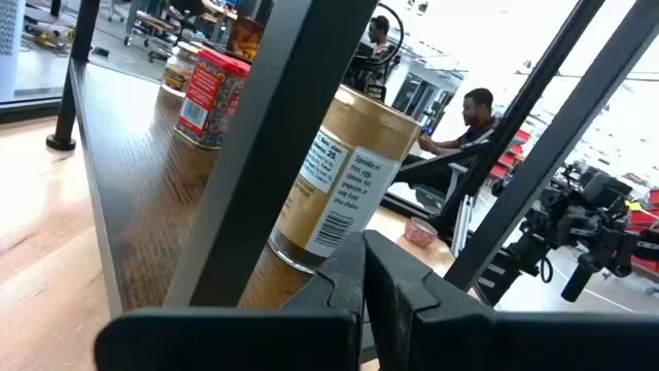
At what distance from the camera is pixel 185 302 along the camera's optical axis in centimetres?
9.9

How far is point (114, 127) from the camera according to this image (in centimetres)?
28.2

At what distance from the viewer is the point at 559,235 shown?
797 millimetres

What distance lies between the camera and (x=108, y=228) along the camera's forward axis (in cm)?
17.7

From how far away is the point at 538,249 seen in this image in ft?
2.743

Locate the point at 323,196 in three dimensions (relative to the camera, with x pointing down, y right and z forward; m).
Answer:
(0.005, -0.005, 0.198)

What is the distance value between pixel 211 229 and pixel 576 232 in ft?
2.902

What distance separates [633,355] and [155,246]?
0.195 meters

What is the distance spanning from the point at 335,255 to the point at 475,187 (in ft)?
2.499

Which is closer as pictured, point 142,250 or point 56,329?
point 142,250

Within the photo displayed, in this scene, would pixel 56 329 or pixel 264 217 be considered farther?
pixel 56 329

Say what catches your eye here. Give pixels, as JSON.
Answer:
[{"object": "person", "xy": [469, 119]}]

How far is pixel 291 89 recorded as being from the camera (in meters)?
0.082

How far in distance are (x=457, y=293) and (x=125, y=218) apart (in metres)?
0.189

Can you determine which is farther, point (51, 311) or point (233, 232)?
point (51, 311)

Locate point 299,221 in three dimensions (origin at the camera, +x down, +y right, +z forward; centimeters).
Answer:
(2.0, -2.0, 20.9)

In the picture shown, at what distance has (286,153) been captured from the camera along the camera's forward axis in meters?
0.089

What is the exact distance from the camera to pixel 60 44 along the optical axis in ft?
9.944
